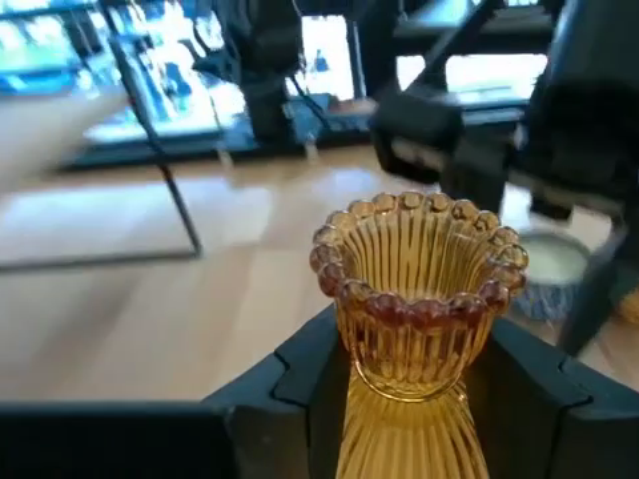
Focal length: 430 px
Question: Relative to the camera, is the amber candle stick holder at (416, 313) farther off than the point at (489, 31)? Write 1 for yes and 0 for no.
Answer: 0

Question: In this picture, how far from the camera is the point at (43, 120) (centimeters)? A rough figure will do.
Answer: 27 cm

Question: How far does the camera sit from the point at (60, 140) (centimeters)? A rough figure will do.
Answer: 25 cm

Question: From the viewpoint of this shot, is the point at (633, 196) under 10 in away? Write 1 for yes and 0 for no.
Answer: 1

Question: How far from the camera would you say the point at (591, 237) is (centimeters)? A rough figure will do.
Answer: 32 cm

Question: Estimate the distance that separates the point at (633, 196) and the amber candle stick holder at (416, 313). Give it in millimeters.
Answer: 156 mm

